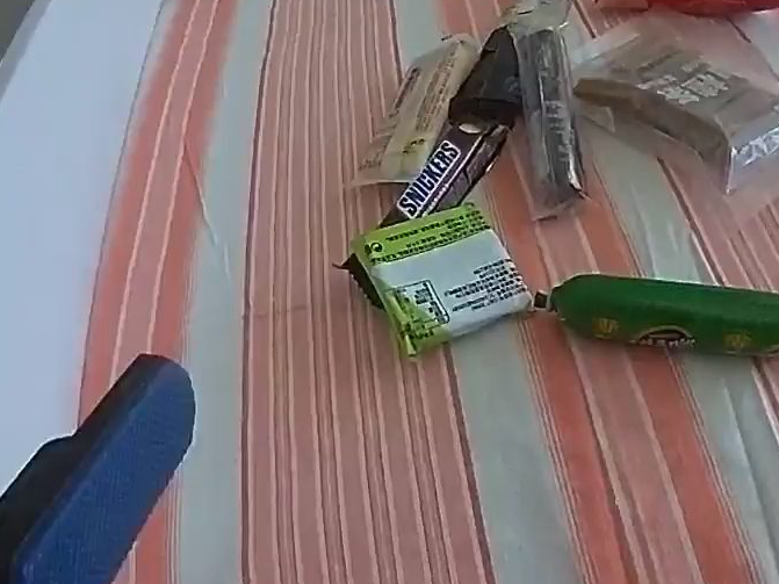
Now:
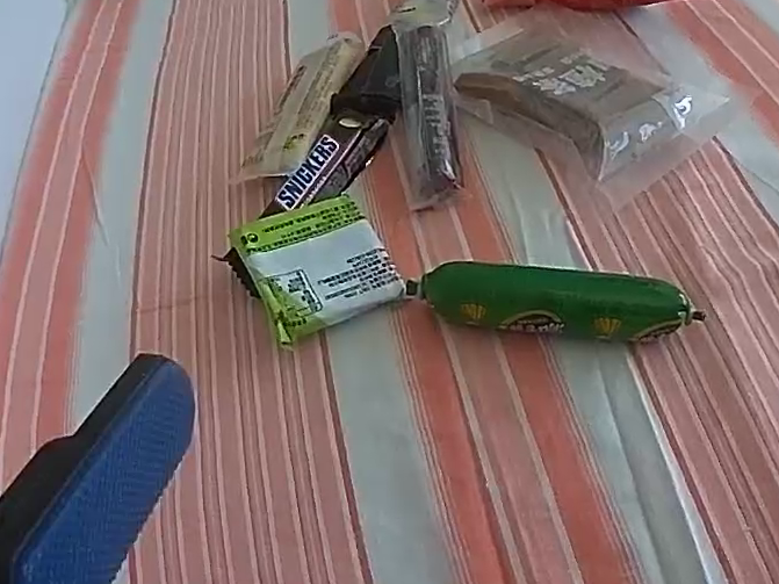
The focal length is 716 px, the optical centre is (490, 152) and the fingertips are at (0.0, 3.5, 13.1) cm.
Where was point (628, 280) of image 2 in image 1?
[755, 295]
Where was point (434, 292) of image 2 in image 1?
[565, 305]
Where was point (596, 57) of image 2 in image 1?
[714, 65]
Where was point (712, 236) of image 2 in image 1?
out of view
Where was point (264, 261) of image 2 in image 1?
[388, 271]
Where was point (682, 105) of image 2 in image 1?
out of view
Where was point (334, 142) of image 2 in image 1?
[456, 148]
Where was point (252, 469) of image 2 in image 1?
[375, 483]
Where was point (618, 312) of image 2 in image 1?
[748, 329]
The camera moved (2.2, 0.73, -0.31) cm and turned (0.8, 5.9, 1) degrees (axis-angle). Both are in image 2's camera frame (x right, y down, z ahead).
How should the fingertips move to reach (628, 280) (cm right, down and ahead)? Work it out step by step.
In image 1: (755, 295)
Lens distortion: too large to triangulate
Depth by eye: about 24.7 cm
Right of the camera: about 4.9 cm
Down from the camera: about 4.5 cm
From the fingertips = (right, down, depth) - fingertips = (4.9, 4.5, 24.7) - (0.0, 3.5, 13.1) = (4.9, 1.0, 11.6) cm
Between the fingers? no
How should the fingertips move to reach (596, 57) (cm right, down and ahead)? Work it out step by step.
In image 1: (714, 65)
Lens distortion: too large to triangulate
Depth by eye: about 34.4 cm
Right of the camera = (x - centre x) * depth / focal length = (596 - 490) * 34.4 / 716 = 5.1 cm
Down from the camera = (y - centre y) * depth / focal length = (57 - 152) * 34.4 / 716 = -4.6 cm
From the fingertips = (right, down, depth) - fingertips = (5.1, -4.6, 34.4) - (0.0, 3.5, 13.1) = (5.1, -8.1, 21.3) cm
Between the fingers? no
